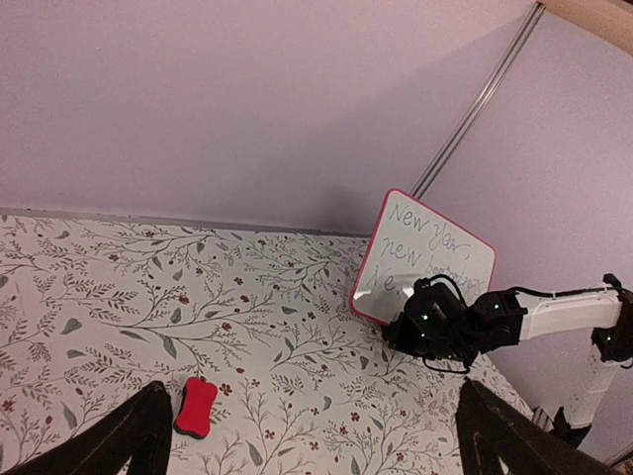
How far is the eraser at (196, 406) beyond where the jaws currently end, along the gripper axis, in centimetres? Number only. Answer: 14.9
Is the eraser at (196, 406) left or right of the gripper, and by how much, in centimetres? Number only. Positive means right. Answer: -13.1
